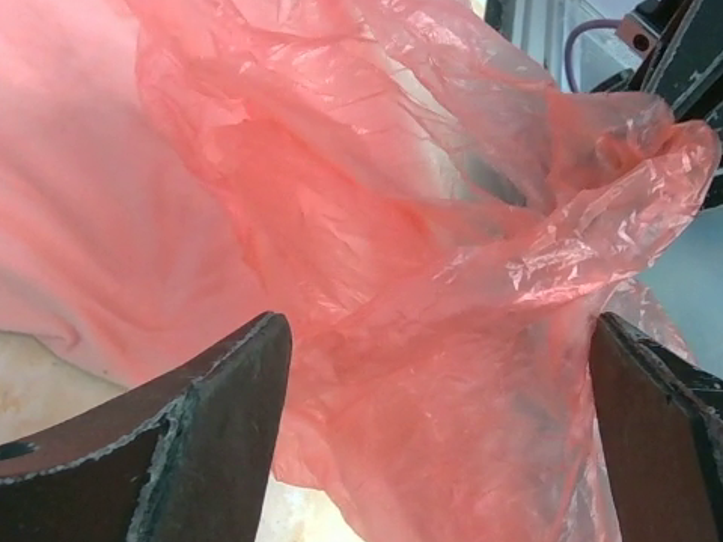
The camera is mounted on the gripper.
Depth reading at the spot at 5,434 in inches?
11.1
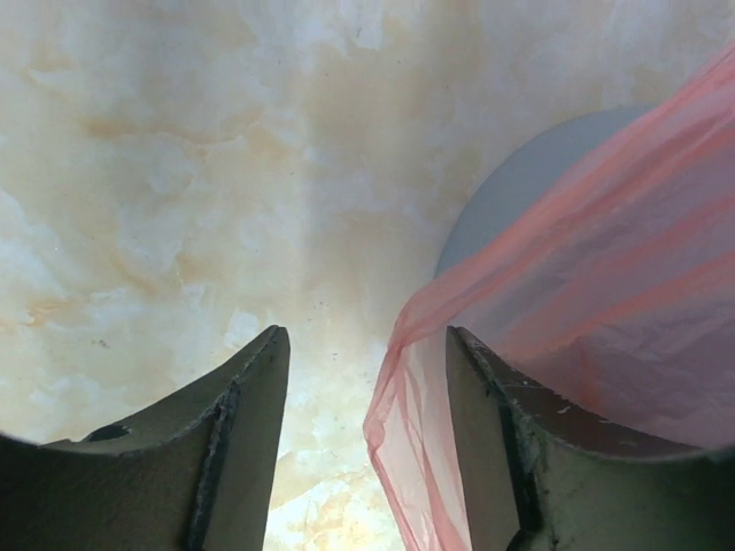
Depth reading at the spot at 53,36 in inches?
6.4
